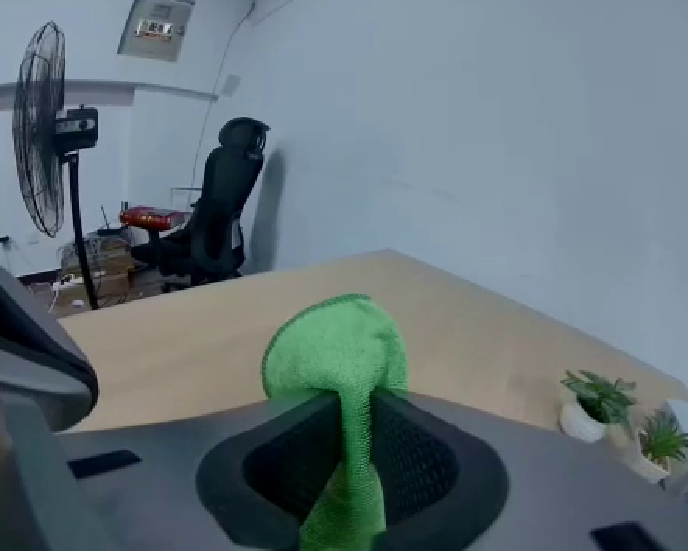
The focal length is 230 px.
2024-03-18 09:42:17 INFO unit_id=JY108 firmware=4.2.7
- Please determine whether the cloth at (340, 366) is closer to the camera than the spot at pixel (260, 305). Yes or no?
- Yes.
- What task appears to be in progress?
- The gripper appears to be handling a green cloth, possibly to wipe the table.
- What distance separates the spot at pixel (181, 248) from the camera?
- 1131 millimeters.
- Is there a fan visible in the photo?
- Yes, a fan is visible in the photo.
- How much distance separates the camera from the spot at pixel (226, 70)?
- 1530 millimeters.
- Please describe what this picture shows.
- The picture shows a gripper holding a green cloth over a light wooden surface, with two small potted plants to the right and a black office chair and a standing fan in the background.
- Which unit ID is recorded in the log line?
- The unit ID recorded in the log line is JY108.
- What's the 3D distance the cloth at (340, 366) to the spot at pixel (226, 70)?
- 2520 millimeters.
